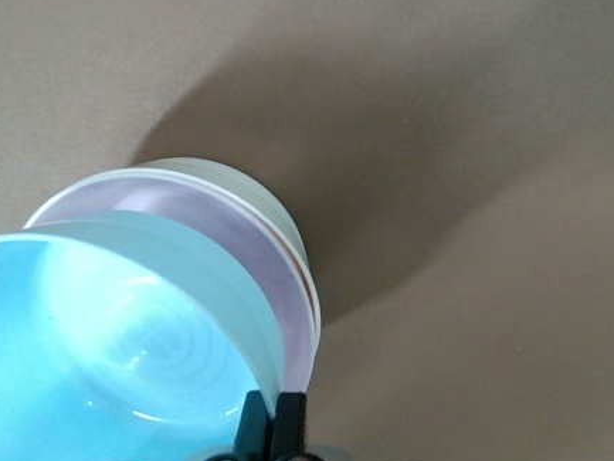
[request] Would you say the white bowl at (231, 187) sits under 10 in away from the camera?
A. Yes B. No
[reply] A
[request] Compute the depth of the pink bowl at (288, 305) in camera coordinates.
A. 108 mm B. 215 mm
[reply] B
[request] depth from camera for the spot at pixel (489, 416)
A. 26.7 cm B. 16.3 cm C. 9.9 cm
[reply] A
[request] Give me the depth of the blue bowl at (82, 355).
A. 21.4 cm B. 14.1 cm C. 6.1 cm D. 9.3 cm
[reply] A
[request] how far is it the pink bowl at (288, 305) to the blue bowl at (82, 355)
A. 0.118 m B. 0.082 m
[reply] B
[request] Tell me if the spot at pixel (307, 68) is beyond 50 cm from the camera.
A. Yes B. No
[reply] B
